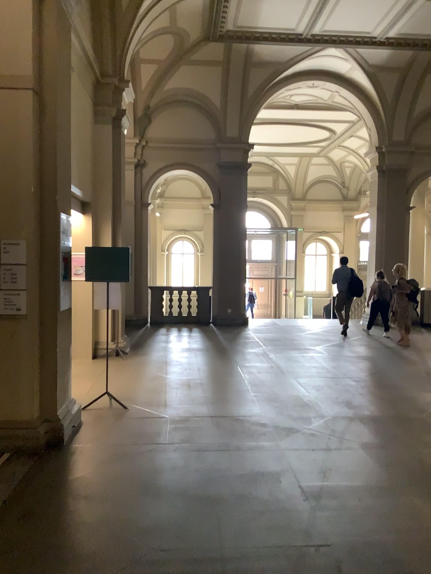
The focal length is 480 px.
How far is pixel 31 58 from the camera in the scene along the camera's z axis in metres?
4.09

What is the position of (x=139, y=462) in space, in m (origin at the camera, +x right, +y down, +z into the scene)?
(-0.61, 1.47, 3.87)

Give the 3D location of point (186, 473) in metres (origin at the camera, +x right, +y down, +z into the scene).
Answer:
(-0.22, 1.49, 3.69)

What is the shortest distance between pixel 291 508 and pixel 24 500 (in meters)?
1.80

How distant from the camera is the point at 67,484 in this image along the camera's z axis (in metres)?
3.47

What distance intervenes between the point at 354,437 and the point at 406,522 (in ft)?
4.59

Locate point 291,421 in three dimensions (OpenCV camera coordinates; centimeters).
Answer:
(78, 143, 482)

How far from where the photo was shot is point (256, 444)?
429cm

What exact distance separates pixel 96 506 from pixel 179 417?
5.93 ft

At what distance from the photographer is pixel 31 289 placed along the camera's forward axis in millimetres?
4180

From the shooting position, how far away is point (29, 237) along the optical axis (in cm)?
414

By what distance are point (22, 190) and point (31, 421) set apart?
2036 mm

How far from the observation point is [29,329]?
13.7 ft

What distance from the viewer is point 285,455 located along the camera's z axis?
4059mm

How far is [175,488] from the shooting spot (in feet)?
11.3

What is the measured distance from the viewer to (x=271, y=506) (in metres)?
3.21
